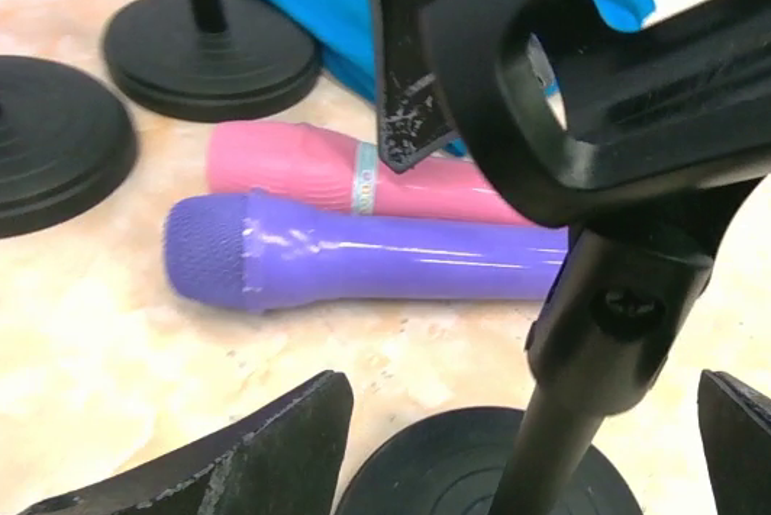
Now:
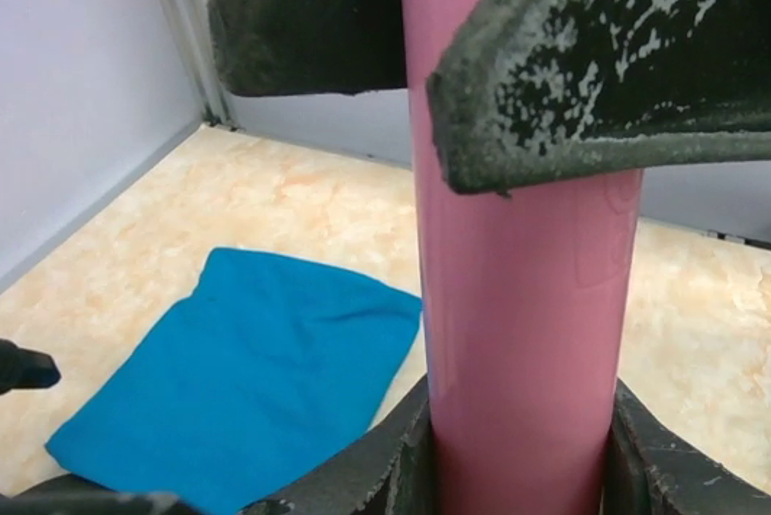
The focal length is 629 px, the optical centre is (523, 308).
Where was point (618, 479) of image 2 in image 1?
on the gripper
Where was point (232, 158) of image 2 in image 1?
out of view
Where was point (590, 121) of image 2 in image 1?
moved
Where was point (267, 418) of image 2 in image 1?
hidden
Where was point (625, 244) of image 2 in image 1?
moved
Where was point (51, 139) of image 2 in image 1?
out of view
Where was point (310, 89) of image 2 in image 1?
moved
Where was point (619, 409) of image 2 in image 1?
on the gripper
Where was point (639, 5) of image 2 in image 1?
moved
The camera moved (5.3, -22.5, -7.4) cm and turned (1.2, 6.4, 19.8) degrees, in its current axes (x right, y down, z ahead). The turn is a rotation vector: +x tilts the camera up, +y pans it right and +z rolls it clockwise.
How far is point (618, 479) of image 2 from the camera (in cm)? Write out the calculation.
Same point in image 1: it moves with the camera, so can't triangulate
Estimated depth ≈ 10.5 cm
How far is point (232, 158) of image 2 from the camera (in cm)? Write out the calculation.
Same point in image 1: out of view, so can't triangulate
Estimated depth ≈ 71.4 cm
